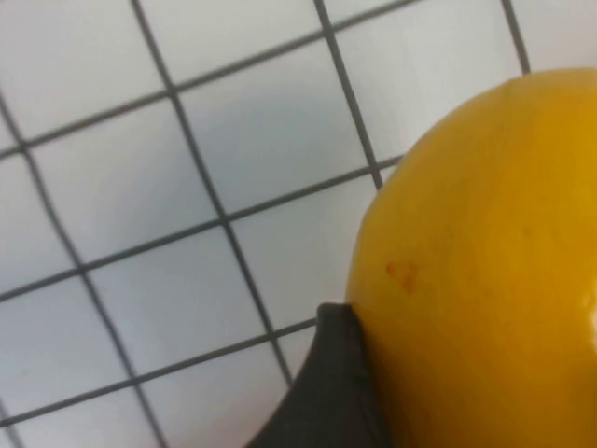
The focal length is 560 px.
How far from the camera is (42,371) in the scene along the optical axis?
193 mm

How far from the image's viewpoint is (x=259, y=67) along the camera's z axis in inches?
6.57

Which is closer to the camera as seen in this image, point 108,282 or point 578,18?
point 578,18

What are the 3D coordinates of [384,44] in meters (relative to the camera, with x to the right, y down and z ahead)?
(0.026, -0.054, 0.163)

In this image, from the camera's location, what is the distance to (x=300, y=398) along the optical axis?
76 millimetres

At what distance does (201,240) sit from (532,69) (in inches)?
4.35

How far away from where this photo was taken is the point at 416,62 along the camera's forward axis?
0.163 metres

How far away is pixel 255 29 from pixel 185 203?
0.185ft

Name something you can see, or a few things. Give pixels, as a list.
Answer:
- fruit [485,281]

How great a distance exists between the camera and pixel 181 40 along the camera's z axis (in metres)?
0.166

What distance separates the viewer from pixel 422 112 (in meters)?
0.166

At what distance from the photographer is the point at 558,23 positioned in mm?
159

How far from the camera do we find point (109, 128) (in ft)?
0.571

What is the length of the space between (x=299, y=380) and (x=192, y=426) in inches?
4.90

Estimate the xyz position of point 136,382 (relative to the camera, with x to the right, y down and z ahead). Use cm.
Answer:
(-5.3, 5.1, 19.1)

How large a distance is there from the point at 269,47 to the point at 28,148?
81mm
